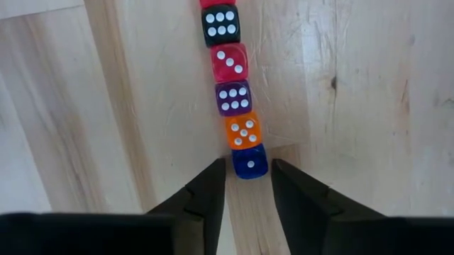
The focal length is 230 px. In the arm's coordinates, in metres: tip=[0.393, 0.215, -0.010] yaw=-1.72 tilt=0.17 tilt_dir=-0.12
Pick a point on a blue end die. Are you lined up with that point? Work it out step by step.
Blue end die: pixel (249, 162)
Going straight down, the gripper lands at: (251, 168)
Offset right in the image ≈ -0.002 m
Offset up in the image ≈ 0.007 m
Image right, in the arm's axes = (cos(yaw), sin(yaw)) = (cos(-1.72), sin(-1.72)) = (-0.149, -0.989)
Image up, in the arm's axes = (-sin(yaw), cos(yaw)) = (0.989, -0.149)
Move = offset right × image right + offset up × image up = -0.002 × (-0.149, -0.989) + 0.007 × (0.989, -0.149) = (0.007, 0.001) m
New position = tip + move = (0.393, 0.215) + (0.007, 0.001) = (0.400, 0.216) m
Distance to move = √(0.007² + 0.001²) = 0.007 m
Lined up (within 0.02 m)? 0.007 < 0.02, so yes
